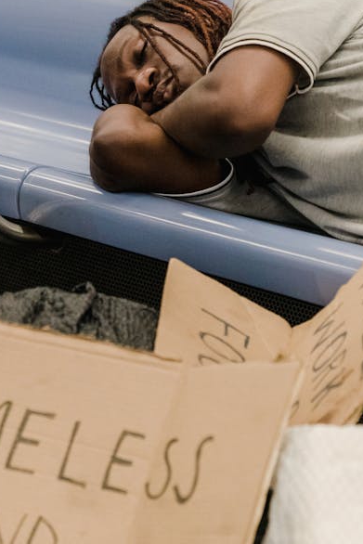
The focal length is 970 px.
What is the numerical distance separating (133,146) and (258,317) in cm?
51

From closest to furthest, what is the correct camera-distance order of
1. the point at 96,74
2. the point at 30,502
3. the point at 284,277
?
the point at 30,502, the point at 284,277, the point at 96,74

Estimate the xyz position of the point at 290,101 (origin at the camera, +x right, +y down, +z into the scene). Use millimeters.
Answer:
(184, -289, 1632)

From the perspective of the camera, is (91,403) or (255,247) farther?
(255,247)

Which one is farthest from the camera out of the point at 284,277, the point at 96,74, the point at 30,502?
the point at 96,74

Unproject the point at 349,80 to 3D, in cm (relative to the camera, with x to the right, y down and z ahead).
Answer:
(28, -32, 158)

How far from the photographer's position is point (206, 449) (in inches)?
32.3

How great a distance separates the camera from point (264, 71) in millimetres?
1459

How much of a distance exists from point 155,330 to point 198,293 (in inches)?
6.0

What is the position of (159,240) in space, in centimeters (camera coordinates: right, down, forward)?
(-3, -5, 150)

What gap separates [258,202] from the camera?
1.64 m

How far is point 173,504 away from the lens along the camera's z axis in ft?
2.66

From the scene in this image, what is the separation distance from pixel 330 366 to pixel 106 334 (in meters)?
0.33

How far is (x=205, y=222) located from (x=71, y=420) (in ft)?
2.13

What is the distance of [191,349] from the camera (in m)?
1.06

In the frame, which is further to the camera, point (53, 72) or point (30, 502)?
point (53, 72)

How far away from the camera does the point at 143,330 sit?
1241mm

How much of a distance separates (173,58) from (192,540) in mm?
1101

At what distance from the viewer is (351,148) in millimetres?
1524

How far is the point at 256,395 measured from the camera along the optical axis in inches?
32.6

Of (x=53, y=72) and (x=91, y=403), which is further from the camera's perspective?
(x=53, y=72)

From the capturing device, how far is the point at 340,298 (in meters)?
1.08

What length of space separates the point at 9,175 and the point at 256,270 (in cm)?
49
